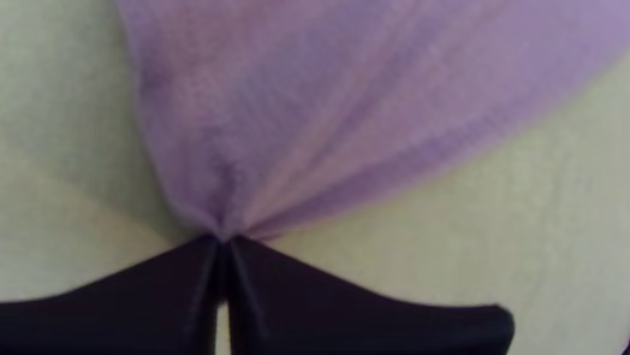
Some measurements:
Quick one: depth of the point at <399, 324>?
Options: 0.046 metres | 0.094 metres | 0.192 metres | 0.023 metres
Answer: 0.046 metres
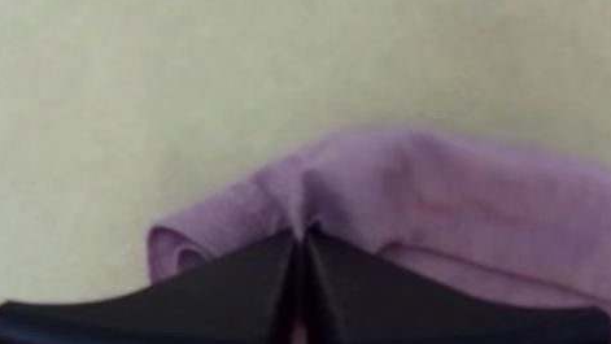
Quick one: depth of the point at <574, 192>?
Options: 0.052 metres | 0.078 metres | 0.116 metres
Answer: 0.116 metres
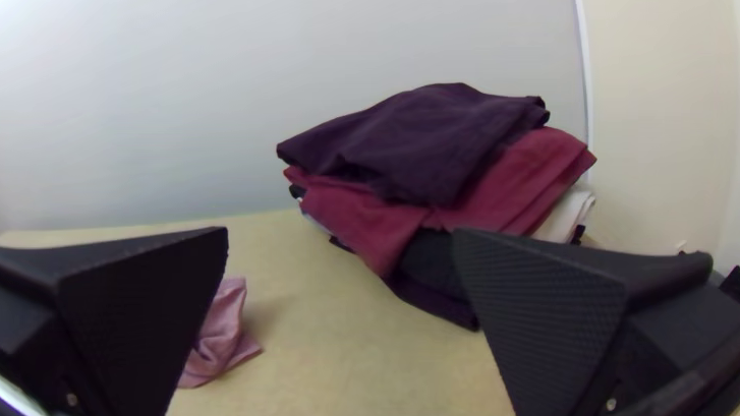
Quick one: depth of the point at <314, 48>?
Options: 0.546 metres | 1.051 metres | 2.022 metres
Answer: 0.546 metres
